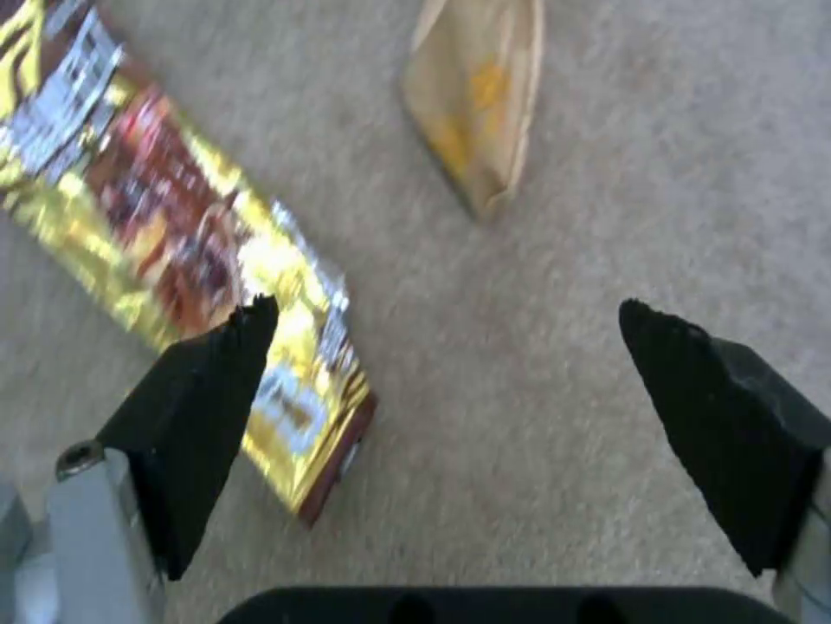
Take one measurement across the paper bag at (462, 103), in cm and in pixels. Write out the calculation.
Real size ≈ 6.8 cm
Edge pixels: (404, 97), (533, 111)
Apparent size = sqrt((533 - 404)^2 + (111 - 97)^2) = 130 px
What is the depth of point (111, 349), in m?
0.174
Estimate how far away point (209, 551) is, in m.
0.168
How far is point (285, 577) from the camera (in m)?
0.171
